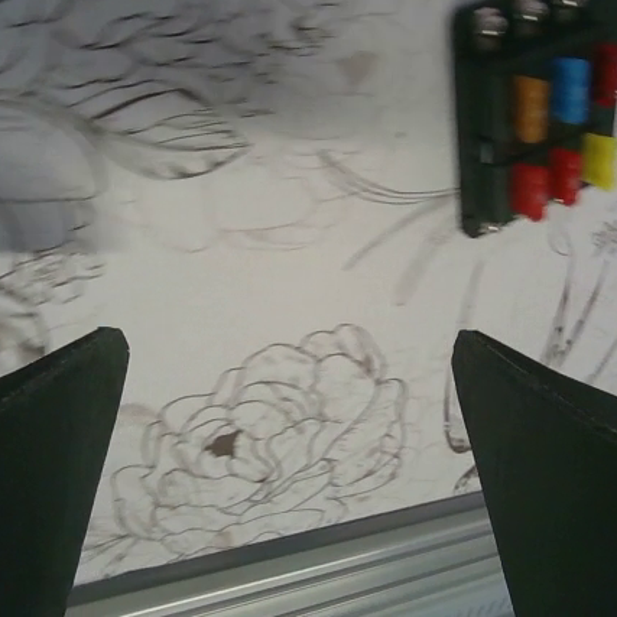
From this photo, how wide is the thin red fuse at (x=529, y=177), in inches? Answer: approx. 0.4 in
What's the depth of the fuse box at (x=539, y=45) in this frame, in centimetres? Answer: approx. 17.1 cm
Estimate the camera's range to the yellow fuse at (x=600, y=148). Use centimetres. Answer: approx. 18.7 cm
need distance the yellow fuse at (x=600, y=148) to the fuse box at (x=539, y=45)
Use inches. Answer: approx. 1.7 in
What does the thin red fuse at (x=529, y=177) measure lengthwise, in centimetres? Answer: approx. 1.8 cm
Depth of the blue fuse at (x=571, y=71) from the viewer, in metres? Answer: approx. 0.169 m
